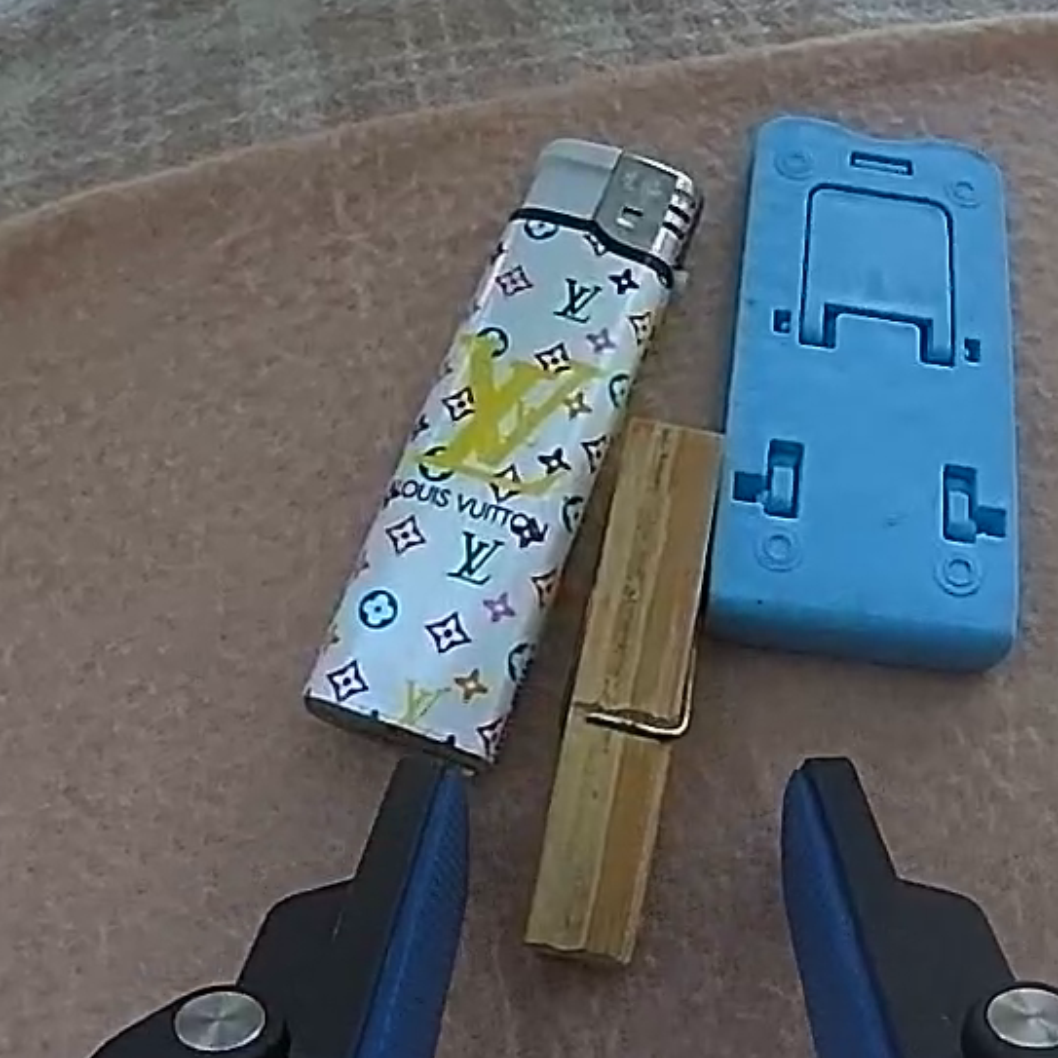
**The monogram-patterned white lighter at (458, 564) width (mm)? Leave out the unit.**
22

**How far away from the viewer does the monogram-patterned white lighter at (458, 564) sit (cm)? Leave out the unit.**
13.1

